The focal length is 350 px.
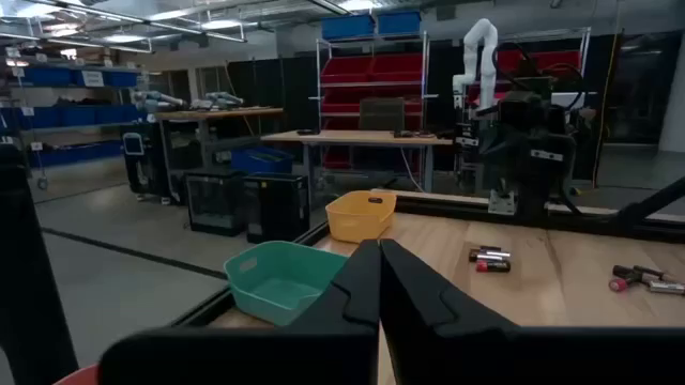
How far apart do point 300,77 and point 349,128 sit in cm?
99.8

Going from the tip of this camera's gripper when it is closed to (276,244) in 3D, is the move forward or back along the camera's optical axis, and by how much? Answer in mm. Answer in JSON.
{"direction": "forward", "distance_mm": 380}

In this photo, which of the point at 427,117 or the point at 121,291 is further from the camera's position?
the point at 427,117

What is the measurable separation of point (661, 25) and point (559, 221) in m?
5.29

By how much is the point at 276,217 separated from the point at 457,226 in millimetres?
2146

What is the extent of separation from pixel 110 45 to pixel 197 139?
8.552 ft

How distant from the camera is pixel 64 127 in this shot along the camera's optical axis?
455.8cm

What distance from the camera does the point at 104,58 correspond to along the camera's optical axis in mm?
5155

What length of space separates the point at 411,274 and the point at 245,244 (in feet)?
9.09

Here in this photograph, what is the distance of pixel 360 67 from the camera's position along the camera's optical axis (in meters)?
3.88

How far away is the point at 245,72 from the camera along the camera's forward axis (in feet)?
15.65

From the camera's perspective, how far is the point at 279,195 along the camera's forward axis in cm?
265.3

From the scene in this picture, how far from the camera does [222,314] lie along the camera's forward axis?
422 mm

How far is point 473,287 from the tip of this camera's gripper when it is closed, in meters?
0.41

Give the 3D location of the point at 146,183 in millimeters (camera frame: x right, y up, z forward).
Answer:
(-2267, 141, 3929)

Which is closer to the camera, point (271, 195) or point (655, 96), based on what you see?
point (271, 195)

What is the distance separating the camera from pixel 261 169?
137.24 inches

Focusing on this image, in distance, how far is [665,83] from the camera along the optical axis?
422.7 centimetres

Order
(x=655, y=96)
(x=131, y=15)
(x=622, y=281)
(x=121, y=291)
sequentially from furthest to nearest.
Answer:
(x=131, y=15) → (x=655, y=96) → (x=121, y=291) → (x=622, y=281)

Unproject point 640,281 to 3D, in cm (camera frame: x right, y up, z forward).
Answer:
(40.7, -11.9, 47.2)

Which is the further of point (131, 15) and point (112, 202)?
point (131, 15)

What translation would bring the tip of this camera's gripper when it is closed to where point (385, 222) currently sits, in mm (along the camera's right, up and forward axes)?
(67, -32, 541)

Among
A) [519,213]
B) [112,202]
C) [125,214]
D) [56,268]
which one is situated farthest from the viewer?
[112,202]

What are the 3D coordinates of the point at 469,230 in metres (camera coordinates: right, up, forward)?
(0.241, -0.067, 0.670)

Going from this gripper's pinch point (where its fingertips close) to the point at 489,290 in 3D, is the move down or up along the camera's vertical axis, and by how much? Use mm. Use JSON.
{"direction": "down", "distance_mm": 108}

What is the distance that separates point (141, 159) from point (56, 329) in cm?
329.2

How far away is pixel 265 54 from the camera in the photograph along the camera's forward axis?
16.837 ft
